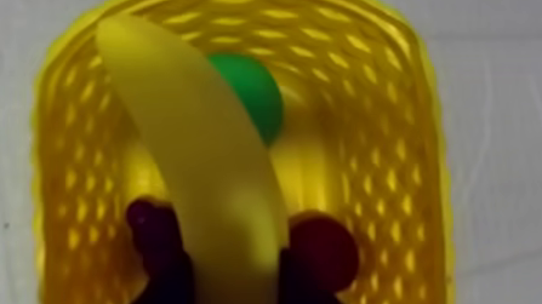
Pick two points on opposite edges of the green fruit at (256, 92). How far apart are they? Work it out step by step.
Actual span ≈ 4.6 cm
Endpoints: (230, 53), (280, 128)
Apparent span = √((280 − 230)² + (128 − 53)²) = 90 px
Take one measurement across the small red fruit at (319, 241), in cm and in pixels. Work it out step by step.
Actual span ≈ 4.4 cm
Endpoints: (302, 218), (350, 282)
Apparent span = √((350 − 302)² + (282 − 218)²) = 80 px
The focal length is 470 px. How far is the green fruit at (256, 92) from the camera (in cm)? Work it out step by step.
Depth = focal length × actual span ÷ apparent span = 470 × 4.6 ÷ 90 = 24.0 cm
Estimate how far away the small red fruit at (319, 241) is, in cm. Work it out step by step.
Depth = focal length × actual span ÷ apparent span = 470 × 4.4 ÷ 80 = 25.9 cm
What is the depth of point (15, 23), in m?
0.281
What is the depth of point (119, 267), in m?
0.227
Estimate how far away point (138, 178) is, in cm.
25.4
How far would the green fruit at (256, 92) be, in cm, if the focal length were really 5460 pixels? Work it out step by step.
Depth = focal length × actual span ÷ apparent span = 5460 × 4.6 ÷ 90 = 279.1 cm
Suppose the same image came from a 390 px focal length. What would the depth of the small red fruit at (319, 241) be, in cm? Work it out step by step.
Depth = focal length × actual span ÷ apparent span = 390 × 4.4 ÷ 80 = 21.5 cm
